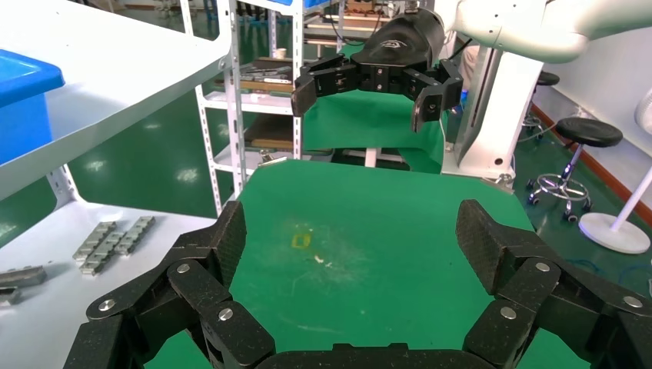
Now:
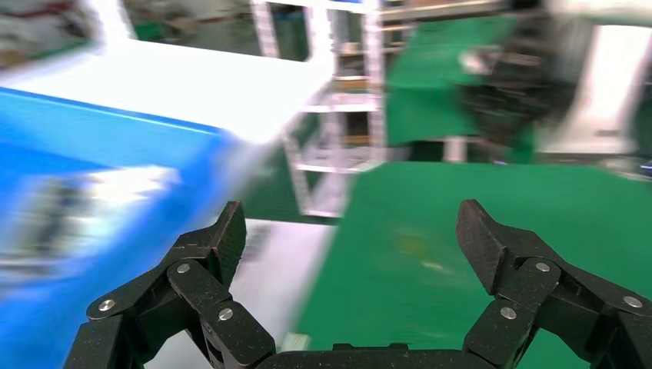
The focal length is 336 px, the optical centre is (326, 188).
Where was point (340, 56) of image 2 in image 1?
[272, 60]
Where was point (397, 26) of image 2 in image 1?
[329, 41]
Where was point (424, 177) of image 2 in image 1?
[327, 177]
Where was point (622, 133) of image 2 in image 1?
[510, 163]
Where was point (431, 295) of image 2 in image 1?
[314, 289]
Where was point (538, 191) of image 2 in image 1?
[429, 197]
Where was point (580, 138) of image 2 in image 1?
[479, 164]
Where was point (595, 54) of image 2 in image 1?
[493, 91]
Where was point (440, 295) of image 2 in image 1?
[322, 289]
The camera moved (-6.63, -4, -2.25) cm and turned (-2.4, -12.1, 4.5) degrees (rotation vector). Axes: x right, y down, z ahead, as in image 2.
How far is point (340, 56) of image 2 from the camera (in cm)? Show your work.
Match in image 1: (272, 60)
Lens distortion: small
With the camera's turn undone = (272, 60) rotated by (2.4, 12.1, -4.5) degrees = (333, 47)
Shift in y = 47 − 56 = -9 px, too small to triangulate
Depth by eye ≈ 192.8 cm
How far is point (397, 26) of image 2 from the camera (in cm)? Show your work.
Match in image 1: (329, 41)
Lens distortion: small
With the camera's turn undone = (329, 41) rotated by (2.4, 12.1, -4.5) degrees = (389, 18)
Shift in x = 389 − 397 = -8 px, too small to triangulate
Depth by eye ≈ 228.8 cm
